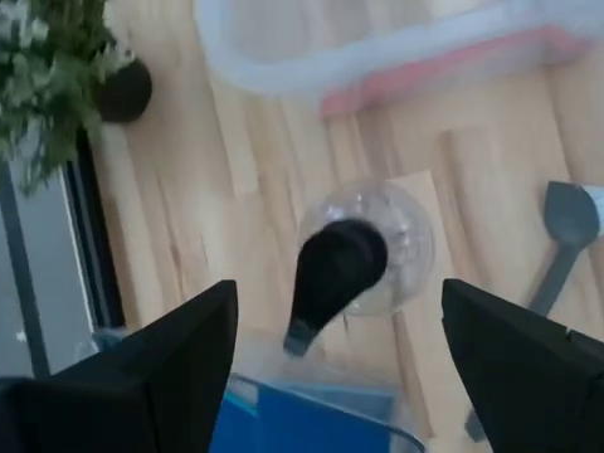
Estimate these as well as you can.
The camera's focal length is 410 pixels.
What forward advance puts the fingertips level with the grey brush @ column 584, row 208 in millimetres? Number only.

157

The grey brush @ column 584, row 208 sits on which side of the fingers, left or right?

right

